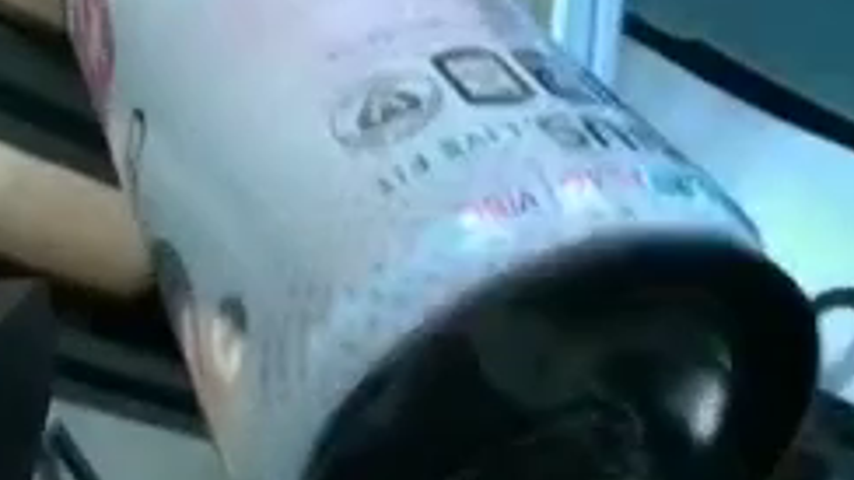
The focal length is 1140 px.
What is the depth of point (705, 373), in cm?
10.5
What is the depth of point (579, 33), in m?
0.227
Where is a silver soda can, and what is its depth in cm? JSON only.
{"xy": [495, 327], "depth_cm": 9.3}
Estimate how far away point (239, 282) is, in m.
0.109
